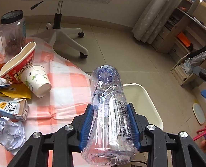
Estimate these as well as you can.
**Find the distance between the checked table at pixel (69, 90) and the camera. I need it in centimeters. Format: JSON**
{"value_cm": 32.6}

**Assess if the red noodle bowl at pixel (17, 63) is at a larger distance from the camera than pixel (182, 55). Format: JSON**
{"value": false}

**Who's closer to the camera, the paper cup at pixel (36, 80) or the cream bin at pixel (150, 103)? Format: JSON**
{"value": "paper cup"}

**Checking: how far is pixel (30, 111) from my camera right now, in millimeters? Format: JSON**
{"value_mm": 245}

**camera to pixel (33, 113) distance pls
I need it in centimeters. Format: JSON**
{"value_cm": 24.6}

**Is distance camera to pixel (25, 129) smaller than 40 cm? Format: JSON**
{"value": true}

